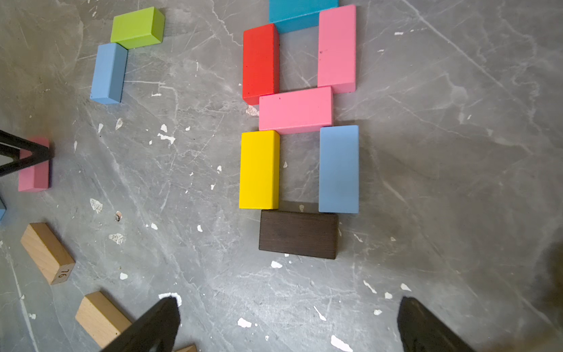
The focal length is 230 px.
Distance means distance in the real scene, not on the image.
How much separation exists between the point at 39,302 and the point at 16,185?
5.73 inches

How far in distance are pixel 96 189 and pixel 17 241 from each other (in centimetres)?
14.1

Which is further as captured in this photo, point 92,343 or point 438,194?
point 92,343

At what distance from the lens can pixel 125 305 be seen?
0.748 ft

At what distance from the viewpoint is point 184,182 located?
0.224 metres

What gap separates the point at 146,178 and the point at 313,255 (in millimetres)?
186

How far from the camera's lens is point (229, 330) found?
0.632 feet

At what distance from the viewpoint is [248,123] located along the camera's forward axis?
21.1 centimetres

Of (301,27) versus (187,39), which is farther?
(187,39)

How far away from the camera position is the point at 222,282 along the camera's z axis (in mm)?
199

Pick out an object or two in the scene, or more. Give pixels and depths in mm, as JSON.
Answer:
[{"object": "dark brown block", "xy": [298, 234], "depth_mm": 171}]

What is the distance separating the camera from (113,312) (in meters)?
0.223

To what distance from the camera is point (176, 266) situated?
0.215 metres

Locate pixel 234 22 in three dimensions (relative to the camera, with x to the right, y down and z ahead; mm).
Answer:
(-46, -141, 229)

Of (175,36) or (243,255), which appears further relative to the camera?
(175,36)

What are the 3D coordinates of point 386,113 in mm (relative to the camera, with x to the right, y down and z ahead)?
(80, -44, 176)

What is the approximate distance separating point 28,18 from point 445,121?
0.542 meters

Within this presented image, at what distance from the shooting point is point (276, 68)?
7.78 inches
